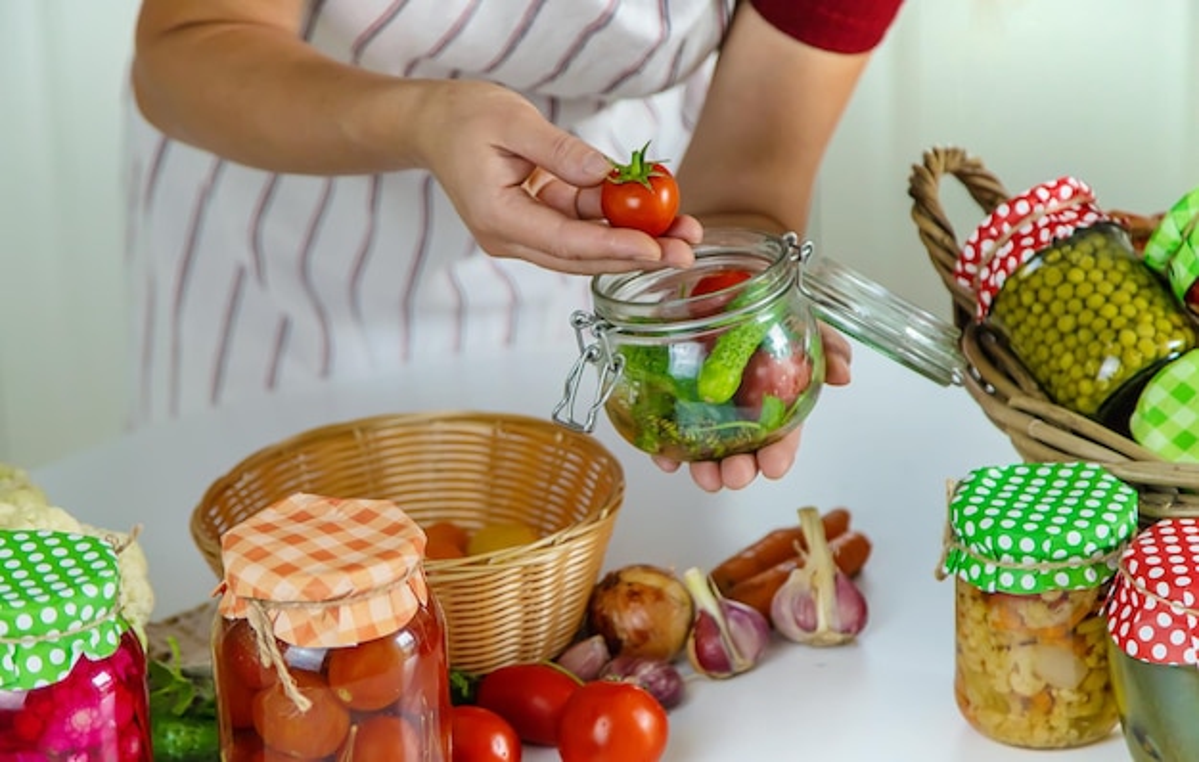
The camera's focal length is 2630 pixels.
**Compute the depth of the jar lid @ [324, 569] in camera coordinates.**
3.9 ft

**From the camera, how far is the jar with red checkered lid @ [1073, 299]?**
4.8 ft

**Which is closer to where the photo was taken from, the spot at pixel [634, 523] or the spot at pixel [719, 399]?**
The spot at pixel [719, 399]

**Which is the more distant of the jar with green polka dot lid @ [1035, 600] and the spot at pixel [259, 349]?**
The spot at pixel [259, 349]

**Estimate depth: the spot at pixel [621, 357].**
4.4 ft

